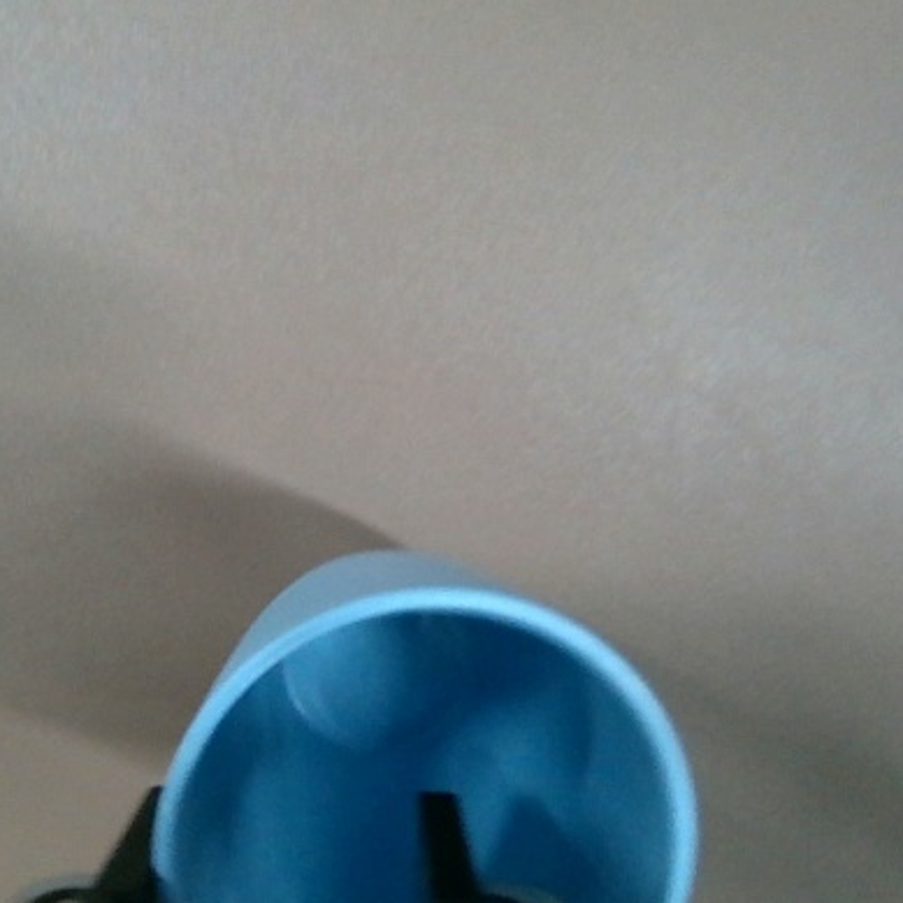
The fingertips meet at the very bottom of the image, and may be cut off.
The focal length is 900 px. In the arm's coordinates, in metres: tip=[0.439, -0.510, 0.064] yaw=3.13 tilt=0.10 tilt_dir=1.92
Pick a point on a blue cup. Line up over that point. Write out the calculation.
Blue cup: at (342, 862)
Where the gripper would land: (303, 821)
Offset right in the picture ≈ 0.008 m
Offset up in the picture ≈ -0.008 m
Picture right, in the arm's axes = (cos(yaw), sin(yaw)) = (cos(3.13), sin(3.13)) = (-1.000, 0.012)
Picture up, in the arm's axes = (-sin(yaw), cos(yaw)) = (-0.012, -1.000)
Move = offset right × picture right + offset up × picture up = 0.008 × (-1.000, 0.012) + (-0.008) × (-0.012, -1.000) = (-0.008, 0.008) m
New position = tip + move = (0.439, -0.510) + (-0.008, 0.008) = (0.431, -0.502) m
Distance to move = √((-0.008)² + 0.008²) = 0.011 m
Lined up to begin with (within 0.02 m)? 0.011 < 0.02, so yes
